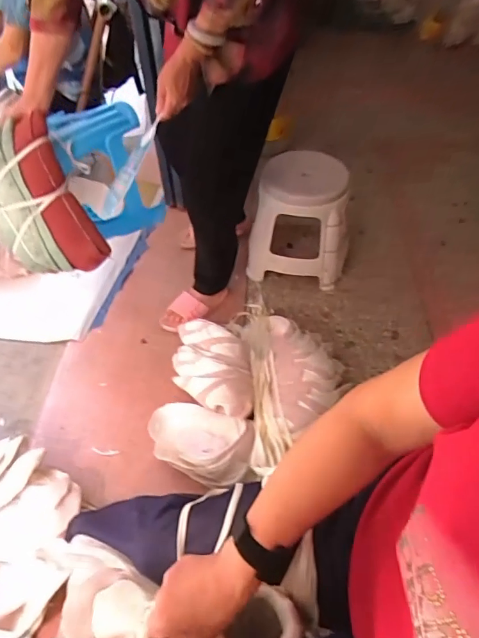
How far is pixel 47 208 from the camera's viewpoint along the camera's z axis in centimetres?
92.0

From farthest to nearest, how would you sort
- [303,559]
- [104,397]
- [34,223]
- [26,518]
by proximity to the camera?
1. [104,397]
2. [34,223]
3. [26,518]
4. [303,559]

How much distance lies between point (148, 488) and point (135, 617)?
0.573m

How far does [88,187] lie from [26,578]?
1384 millimetres

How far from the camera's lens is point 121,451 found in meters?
1.039

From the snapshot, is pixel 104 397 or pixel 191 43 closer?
pixel 191 43

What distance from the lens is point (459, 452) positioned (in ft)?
0.807

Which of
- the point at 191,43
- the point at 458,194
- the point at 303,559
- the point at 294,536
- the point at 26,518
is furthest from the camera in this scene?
the point at 458,194

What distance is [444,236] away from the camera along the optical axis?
1498 mm

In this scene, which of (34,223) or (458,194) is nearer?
(34,223)

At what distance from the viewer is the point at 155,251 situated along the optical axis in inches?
60.15

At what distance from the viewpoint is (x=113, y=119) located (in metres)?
1.049

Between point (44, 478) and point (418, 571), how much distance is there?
849 millimetres

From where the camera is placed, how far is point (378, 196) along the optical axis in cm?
184.9

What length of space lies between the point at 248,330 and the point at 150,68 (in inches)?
34.03

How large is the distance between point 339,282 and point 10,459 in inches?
40.10

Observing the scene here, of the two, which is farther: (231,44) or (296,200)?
(296,200)

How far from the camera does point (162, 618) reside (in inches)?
15.88

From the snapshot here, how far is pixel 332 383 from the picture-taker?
96.1cm

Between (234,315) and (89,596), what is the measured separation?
0.891 m

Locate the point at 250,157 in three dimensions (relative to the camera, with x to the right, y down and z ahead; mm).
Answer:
(26, -404, 1076)

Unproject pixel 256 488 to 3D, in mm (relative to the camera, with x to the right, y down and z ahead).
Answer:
(22, 224, 567)

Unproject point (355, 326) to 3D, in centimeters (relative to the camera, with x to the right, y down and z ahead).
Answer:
(34.1, 2.4, 127.1)
